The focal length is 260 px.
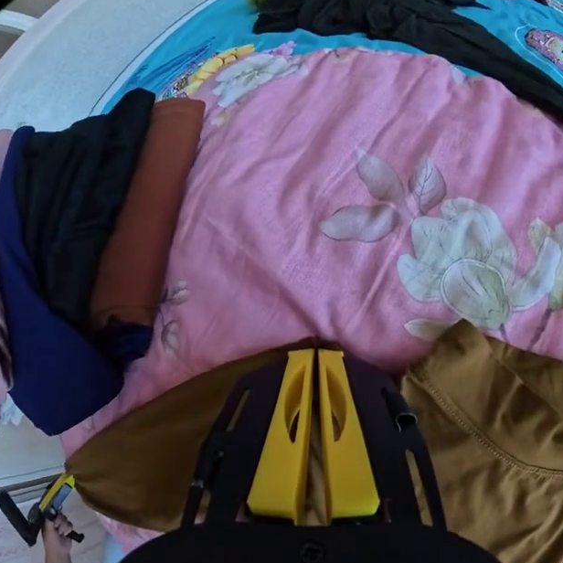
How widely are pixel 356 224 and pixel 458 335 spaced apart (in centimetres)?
11.8

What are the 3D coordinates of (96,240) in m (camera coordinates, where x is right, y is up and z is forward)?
(-0.201, 0.056, 0.246)

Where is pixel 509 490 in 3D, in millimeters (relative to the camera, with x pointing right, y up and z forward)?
(178, -148, 98)

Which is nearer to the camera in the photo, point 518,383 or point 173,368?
point 518,383

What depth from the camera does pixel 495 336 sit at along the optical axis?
0.142 meters

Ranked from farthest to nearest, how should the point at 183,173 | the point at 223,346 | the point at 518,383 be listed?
the point at 183,173
the point at 223,346
the point at 518,383

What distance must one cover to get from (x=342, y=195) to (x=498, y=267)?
0.461ft

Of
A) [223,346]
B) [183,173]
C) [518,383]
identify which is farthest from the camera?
[183,173]

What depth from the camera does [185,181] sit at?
0.314 m

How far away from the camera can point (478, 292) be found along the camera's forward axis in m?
0.155

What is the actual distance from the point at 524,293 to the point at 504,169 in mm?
113

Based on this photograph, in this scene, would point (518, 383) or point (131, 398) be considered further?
point (131, 398)

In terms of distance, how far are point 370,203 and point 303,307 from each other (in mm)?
105

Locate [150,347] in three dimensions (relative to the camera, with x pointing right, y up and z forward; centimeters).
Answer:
(-16.8, -7.5, 29.6)

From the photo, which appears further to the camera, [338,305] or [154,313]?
[154,313]

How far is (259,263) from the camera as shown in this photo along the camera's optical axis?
23.7cm

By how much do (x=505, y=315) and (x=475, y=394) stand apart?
63 mm

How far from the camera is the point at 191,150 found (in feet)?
1.046

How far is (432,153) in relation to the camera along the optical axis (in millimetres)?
197

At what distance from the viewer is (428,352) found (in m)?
0.163

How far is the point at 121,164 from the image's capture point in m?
0.276

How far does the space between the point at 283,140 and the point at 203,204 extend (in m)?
0.113

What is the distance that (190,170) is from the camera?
32.1cm
